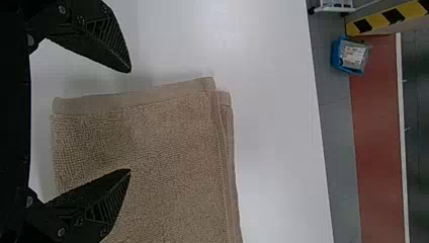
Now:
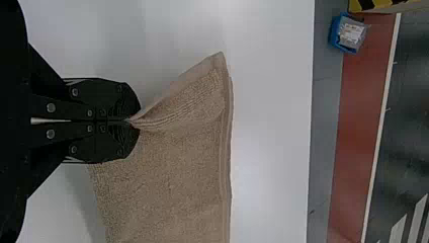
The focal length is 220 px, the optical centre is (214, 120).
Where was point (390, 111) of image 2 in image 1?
[410, 130]
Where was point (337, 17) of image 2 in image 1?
[336, 41]
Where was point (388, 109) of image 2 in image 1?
[407, 128]
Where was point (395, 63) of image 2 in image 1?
[404, 81]
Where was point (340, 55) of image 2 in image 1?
[346, 78]
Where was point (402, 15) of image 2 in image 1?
[401, 35]
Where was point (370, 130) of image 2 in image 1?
[392, 151]
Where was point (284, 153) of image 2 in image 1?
[295, 183]
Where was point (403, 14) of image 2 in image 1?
[402, 34]
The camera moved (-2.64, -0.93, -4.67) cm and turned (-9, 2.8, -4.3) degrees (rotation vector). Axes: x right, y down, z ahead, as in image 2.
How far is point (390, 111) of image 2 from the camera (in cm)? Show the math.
In image 1: (410, 130)
Lens distortion: small
Corrected for the turn = (410, 130) rotated by (9, -2.8, 4.3) degrees = (392, 109)
Shift in x = 392 − 390 = 2 px, too small to triangulate
Estimated depth ≈ 250.5 cm
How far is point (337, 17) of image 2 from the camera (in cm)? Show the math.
In image 1: (336, 41)
Lens distortion: small
Corrected for the turn = (336, 41) rotated by (9, -2.8, 4.3) degrees = (337, 12)
Shift in y = 12 − 17 = -5 px, too small to triangulate
Estimated depth ≈ 159.6 cm
